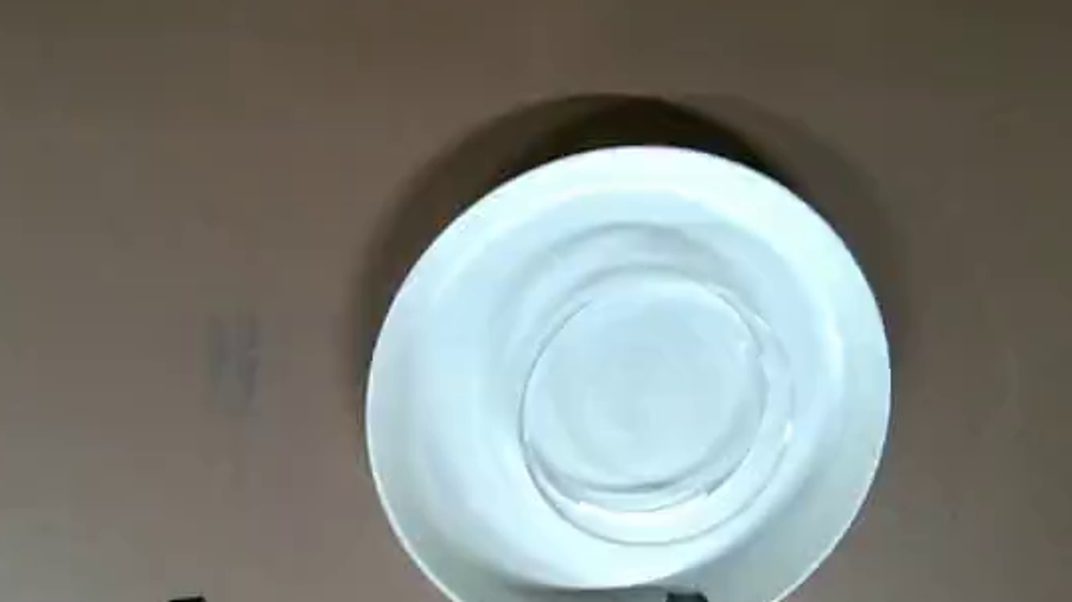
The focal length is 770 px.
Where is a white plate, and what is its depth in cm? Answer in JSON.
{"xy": [628, 407], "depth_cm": 28.3}
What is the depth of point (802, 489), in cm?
29.0
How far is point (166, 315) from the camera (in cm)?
26.9
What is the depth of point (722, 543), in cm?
29.7
